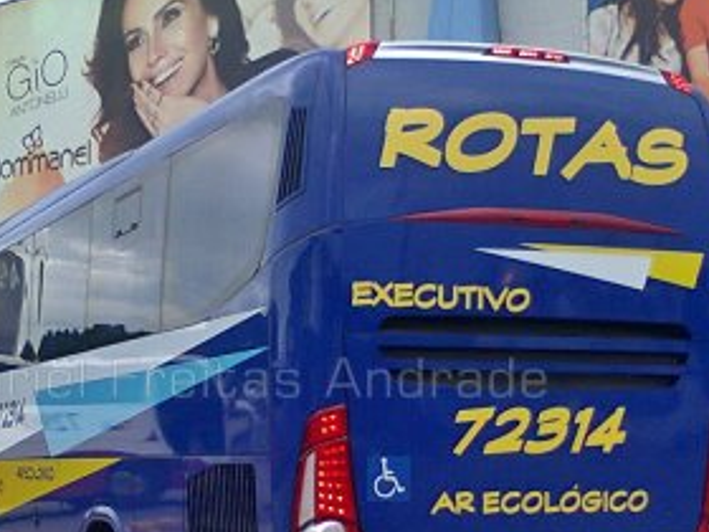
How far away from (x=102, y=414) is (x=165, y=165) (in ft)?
5.87

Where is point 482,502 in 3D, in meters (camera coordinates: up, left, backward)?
(-1.24, -0.67, -8.70)

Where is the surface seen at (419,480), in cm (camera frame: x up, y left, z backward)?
(-111, -33, -859)

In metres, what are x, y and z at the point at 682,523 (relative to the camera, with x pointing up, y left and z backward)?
(-1.41, -1.79, -9.19)

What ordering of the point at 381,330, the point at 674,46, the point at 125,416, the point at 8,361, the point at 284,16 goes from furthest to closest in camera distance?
the point at 284,16 → the point at 674,46 → the point at 8,361 → the point at 125,416 → the point at 381,330

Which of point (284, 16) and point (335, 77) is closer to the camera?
point (335, 77)

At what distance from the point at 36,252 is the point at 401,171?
5390 mm

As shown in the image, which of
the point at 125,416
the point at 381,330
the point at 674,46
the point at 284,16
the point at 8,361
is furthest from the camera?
the point at 284,16

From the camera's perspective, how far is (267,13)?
95.8 feet

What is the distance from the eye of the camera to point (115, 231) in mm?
11426

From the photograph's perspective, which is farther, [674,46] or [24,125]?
[24,125]

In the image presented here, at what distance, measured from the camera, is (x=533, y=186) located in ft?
29.4

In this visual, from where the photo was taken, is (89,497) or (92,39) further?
(92,39)

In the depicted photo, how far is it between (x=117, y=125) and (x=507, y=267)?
23.4 m

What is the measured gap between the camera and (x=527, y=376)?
29.1 feet

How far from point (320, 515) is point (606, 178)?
2420mm

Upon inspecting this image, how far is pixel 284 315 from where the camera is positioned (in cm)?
862

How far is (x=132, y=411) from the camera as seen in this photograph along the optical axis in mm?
10624

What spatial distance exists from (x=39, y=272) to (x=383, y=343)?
531 cm

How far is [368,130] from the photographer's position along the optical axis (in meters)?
8.72

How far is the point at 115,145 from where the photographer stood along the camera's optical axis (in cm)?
3141

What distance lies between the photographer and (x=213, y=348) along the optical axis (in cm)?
942

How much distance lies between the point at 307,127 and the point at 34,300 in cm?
512
